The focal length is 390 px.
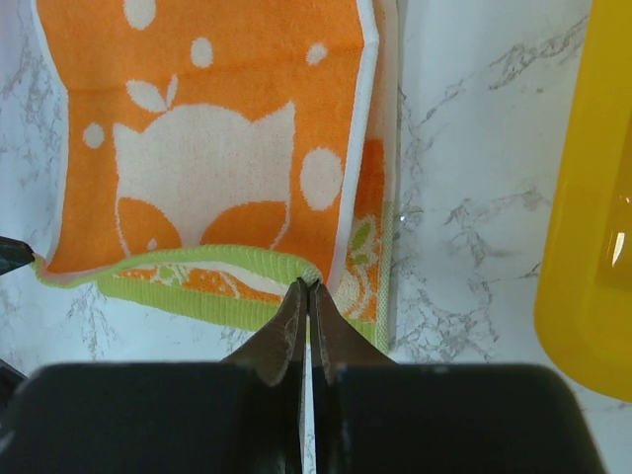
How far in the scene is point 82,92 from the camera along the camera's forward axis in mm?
274

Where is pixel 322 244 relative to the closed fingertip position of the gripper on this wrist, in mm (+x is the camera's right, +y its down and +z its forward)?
(6, -18, 39)

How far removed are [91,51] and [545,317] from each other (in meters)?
0.30

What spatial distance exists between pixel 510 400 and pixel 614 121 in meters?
0.09

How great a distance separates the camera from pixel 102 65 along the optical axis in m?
0.26

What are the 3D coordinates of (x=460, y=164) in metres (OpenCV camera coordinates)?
(0.062, -0.031, 0.164)

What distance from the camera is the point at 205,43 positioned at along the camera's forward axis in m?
0.21

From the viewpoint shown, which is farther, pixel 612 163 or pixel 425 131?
pixel 425 131

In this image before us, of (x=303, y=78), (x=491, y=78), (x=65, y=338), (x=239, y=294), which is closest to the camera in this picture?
(x=491, y=78)

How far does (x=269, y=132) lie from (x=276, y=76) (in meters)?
0.03

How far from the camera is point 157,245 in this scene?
0.826ft

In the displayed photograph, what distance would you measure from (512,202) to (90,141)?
27.6cm

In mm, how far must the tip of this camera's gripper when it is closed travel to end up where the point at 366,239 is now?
48

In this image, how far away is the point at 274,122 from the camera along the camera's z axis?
0.20m

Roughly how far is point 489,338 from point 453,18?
0.14m

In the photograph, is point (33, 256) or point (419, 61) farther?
point (33, 256)

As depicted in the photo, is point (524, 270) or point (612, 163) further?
point (524, 270)

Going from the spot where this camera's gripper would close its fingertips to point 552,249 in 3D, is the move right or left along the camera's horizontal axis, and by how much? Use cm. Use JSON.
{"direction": "right", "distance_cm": 6.4}

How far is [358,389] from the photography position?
3.8cm

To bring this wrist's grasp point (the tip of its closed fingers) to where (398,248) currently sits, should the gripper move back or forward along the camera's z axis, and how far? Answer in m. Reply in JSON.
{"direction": "forward", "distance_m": 0.033}

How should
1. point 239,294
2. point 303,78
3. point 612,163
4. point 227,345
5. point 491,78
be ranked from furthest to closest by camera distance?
point 227,345 > point 239,294 > point 303,78 > point 491,78 > point 612,163

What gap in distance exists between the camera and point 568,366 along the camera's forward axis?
0.10 meters

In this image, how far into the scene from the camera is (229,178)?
0.720 feet

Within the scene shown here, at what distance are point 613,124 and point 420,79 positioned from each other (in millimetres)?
93

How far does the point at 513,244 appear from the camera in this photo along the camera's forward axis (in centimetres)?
15.7

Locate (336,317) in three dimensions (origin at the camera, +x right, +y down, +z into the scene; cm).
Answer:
(0.6, 2.2, 10.6)

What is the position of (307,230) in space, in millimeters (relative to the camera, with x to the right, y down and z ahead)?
(-3, -4, 194)
